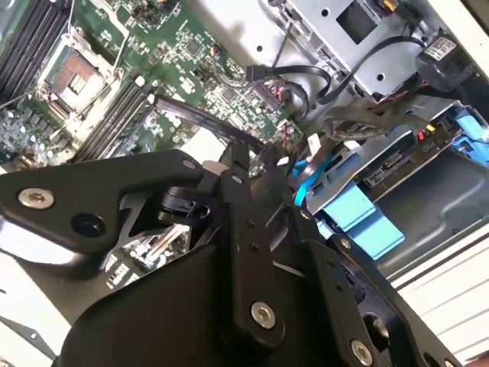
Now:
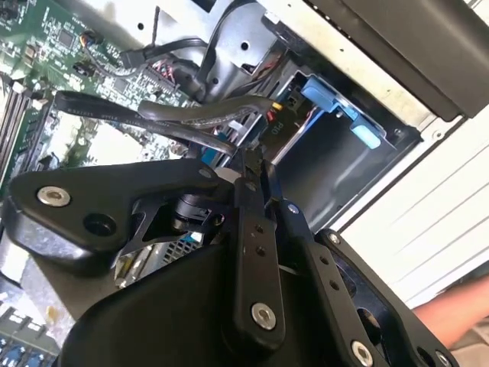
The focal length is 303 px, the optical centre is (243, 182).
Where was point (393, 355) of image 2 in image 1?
on the gripper
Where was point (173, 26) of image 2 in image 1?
[290, 53]
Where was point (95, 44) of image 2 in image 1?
[219, 56]
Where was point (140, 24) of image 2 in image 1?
[259, 47]
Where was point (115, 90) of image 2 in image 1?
[222, 98]
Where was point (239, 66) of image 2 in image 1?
[369, 94]
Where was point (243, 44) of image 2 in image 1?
[379, 76]
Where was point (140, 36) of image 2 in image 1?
[258, 56]
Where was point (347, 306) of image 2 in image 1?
on the gripper
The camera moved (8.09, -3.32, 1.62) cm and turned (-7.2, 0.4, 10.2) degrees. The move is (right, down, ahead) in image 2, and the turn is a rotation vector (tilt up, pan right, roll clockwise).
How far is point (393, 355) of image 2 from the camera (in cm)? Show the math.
Match in image 1: it moves with the camera, so can't triangulate
Depth: about 8.1 cm
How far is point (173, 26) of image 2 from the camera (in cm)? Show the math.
Match in image 1: (290, 53)
Lens distortion: small
With the camera's turn undone = (290, 53) rotated by (7.2, -0.4, -10.2) degrees = (262, -1)
Shift in x = 262 - 173 = 89 px
Pixels from centre = 262 - 243 = 19 px
Depth = (focal length * move right - pixels from centre * move ahead) / shift = (303 * 8.09 - 19 * 1.62) / 89 = (2451.27 - 30.78) / 89 = 2420.49 / 89 = 27.2 cm
